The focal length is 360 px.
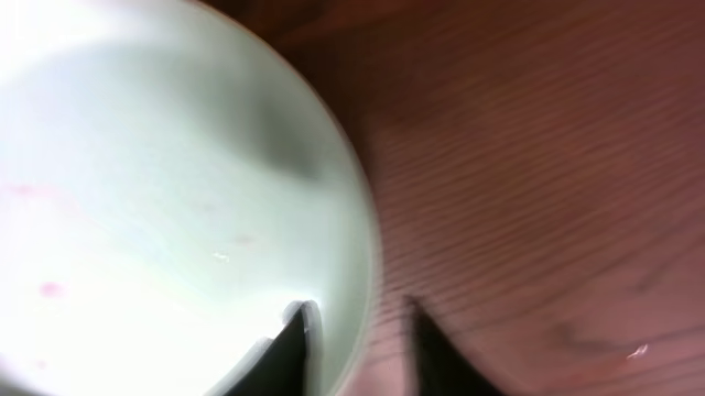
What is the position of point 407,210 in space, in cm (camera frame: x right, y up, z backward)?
(2.7, -0.7, -16.9)

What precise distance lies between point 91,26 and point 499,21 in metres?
0.156

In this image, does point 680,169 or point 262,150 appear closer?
point 262,150

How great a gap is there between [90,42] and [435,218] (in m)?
0.154

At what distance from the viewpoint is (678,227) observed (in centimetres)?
19.3

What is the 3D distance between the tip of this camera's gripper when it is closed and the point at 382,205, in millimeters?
79

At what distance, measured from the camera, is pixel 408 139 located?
0.523ft

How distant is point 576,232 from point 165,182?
7.81 inches

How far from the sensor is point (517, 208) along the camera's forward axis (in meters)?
0.176

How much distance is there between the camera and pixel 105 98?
0.131 m

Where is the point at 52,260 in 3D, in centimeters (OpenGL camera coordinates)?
(-12.2, -2.6, -14.5)

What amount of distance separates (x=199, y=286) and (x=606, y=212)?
20.3 cm

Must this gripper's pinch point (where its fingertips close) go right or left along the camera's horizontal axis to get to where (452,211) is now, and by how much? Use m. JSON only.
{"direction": "right", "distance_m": 0.050}

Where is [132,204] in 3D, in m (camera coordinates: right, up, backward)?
(-0.088, -0.003, -0.144)

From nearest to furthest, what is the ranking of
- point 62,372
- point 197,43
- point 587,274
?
point 197,43 < point 62,372 < point 587,274

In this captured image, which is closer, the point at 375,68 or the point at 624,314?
the point at 375,68

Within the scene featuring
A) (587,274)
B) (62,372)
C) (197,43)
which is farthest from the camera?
(587,274)

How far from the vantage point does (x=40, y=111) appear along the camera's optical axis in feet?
0.428

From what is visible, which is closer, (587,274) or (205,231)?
(205,231)

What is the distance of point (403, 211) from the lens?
168mm

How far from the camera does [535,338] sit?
7.89 inches

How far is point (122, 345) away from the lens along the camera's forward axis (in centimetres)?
15.8

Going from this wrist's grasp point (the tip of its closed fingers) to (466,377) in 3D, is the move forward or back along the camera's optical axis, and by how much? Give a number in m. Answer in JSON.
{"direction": "back", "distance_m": 0.038}

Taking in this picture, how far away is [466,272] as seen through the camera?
7.18 inches

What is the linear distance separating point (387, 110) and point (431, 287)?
9.2 cm

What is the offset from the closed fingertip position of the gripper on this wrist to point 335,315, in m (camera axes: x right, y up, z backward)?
(-0.006, -0.020, -0.070)
